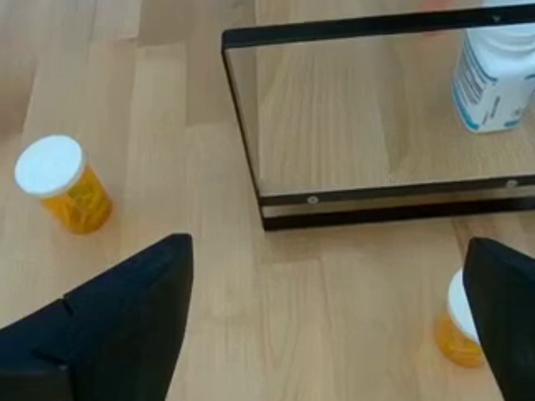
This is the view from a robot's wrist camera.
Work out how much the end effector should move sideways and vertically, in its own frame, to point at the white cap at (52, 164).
Aligning the claw with the white cap at (52, 164) in gripper coordinates takes 6.3 inches to the left and 2.3 inches down.
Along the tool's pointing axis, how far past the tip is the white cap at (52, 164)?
9.1 inches more.
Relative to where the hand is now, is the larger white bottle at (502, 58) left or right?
The answer is right.
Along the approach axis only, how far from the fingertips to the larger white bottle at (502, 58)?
Still 8.5 inches.
